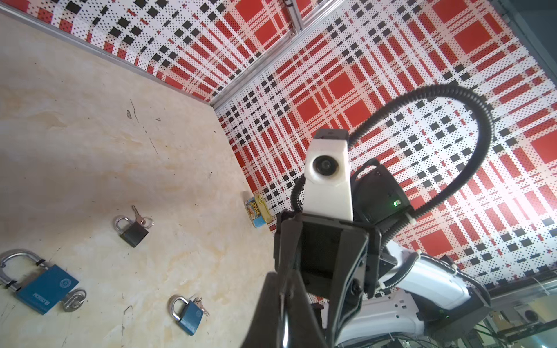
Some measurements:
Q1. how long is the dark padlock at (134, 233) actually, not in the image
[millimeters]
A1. Probably 52 mm.

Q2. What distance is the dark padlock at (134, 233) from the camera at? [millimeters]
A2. It's 329 mm away.

